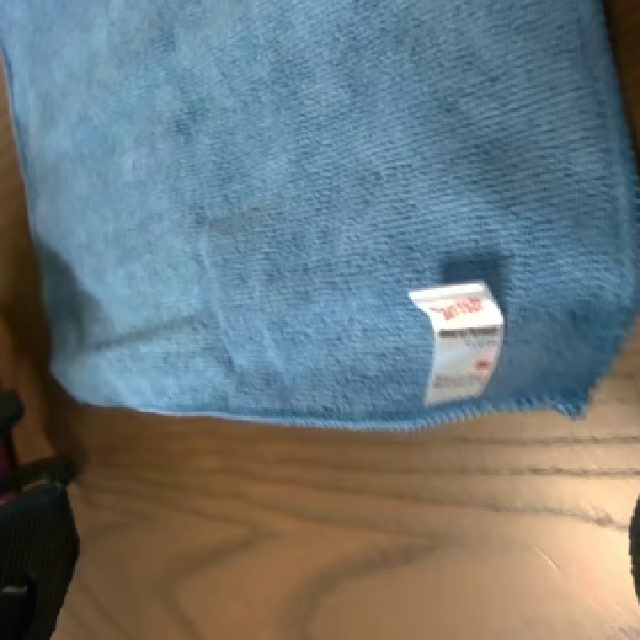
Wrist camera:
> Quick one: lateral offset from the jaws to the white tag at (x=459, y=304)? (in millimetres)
Roughly 29 millimetres right.
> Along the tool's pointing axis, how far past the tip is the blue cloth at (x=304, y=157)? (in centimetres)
Close to 11.6 centimetres.
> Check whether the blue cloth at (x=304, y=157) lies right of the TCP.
no
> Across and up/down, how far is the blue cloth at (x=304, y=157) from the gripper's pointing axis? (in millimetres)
You'd move 13 millimetres left and 41 millimetres up.
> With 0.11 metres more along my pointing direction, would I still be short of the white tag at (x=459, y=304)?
no
